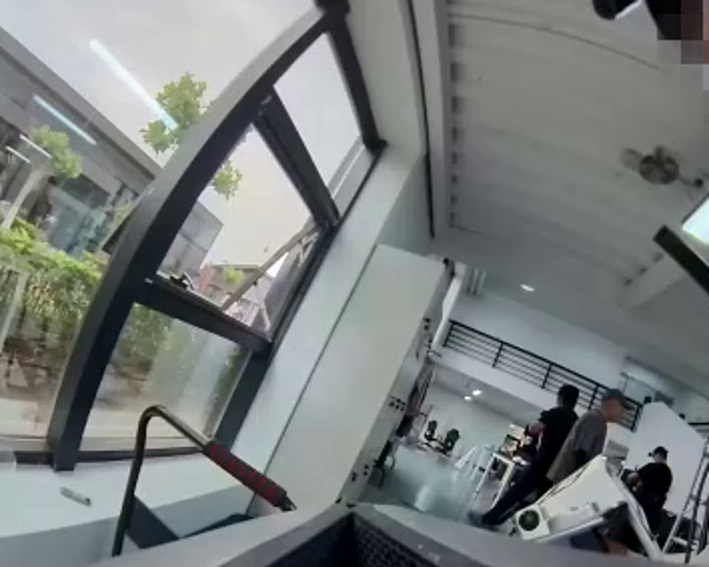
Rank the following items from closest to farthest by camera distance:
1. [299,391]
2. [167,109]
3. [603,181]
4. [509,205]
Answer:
[167,109] < [299,391] < [603,181] < [509,205]

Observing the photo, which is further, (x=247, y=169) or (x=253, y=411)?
(x=253, y=411)

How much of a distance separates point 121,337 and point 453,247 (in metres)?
2.863

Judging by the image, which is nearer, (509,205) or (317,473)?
(317,473)

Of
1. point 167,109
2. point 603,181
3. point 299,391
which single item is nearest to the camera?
point 167,109

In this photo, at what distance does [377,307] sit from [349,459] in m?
0.793

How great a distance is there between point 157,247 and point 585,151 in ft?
7.303

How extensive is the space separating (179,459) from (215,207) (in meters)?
1.132

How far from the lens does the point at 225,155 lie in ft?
3.295

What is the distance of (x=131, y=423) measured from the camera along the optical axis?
3.295 ft

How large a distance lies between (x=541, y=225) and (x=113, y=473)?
3.145 m

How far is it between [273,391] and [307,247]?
84.2 cm

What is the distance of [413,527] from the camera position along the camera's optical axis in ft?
0.238

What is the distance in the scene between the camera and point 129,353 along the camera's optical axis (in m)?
0.970

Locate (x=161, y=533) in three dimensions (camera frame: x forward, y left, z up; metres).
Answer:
(0.502, 0.496, -0.600)

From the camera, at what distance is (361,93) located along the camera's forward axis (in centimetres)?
175.3

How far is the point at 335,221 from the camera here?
1814 millimetres

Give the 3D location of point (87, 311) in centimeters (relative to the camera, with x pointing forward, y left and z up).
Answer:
(77.1, 84.3, -4.2)

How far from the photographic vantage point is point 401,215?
201.8 centimetres

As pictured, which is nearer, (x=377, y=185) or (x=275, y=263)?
(x=275, y=263)

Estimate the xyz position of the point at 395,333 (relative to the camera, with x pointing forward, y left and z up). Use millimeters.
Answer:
(1502, -209, -247)

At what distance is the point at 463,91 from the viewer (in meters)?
1.715

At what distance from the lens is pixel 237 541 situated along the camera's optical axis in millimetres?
57
